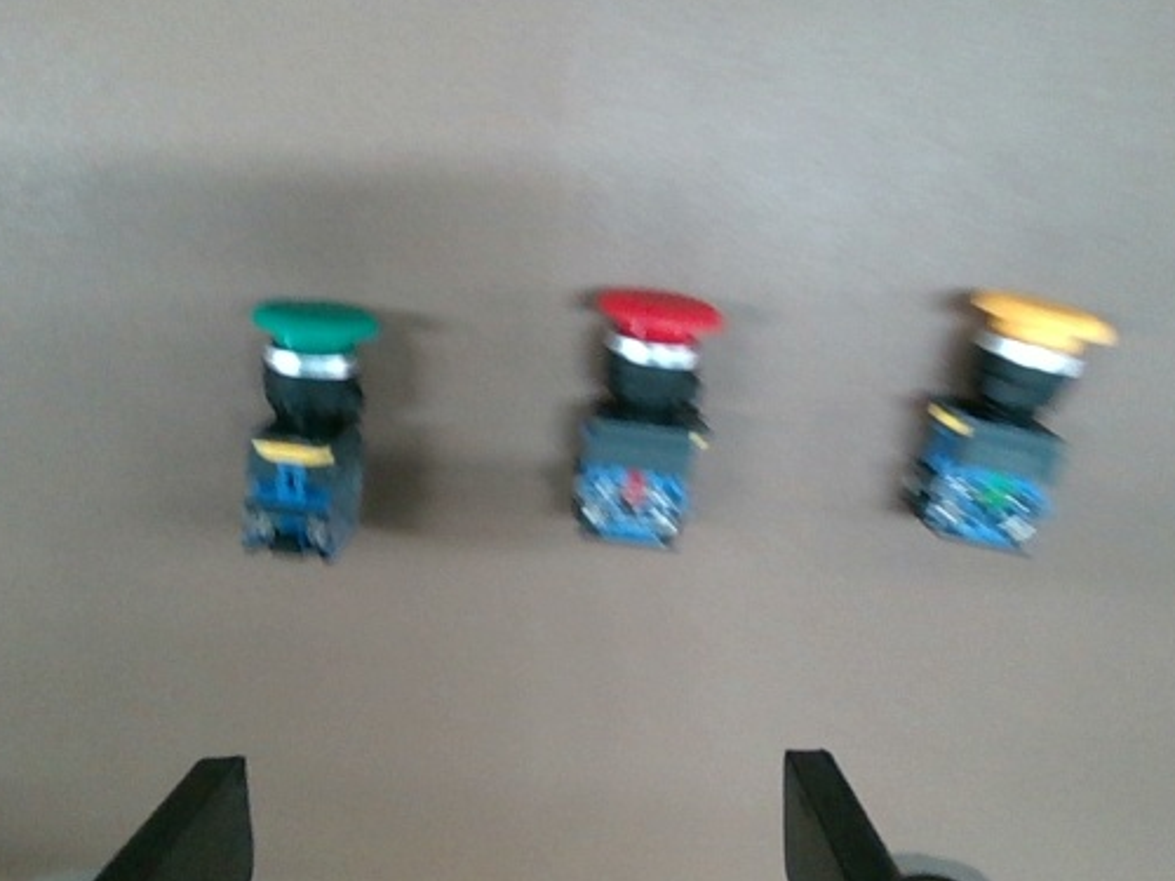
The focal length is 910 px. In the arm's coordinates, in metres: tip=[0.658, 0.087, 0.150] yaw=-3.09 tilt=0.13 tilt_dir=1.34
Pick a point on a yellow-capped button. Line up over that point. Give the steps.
Yellow-capped button: pixel (1016, 388)
Where the gripper would land: (557, 499)
Gap right in the image ≈ 0.144 m
Gap up in the image ≈ 0.043 m
Image right, in the arm's axes = (cos(yaw), sin(yaw)) = (cos(-3.09), sin(-3.09)) = (-0.999, -0.052)
Image up, in the arm's axes = (-sin(yaw), cos(yaw)) = (0.052, -0.999)
Move = gap right · image right + gap up · image up = 0.144 · (-0.999, -0.052) + 0.043 · (0.052, -0.999) = (-0.142, -0.050) m
New position = tip + move = (0.658, 0.087) + (-0.142, -0.050) = (0.516, 0.037) m
Length of the move = √((-0.142)² + (-0.050)²) = 0.151 m
Lined up before moving (within 0.02 m)? 0.151 ≥ 0.02, so no
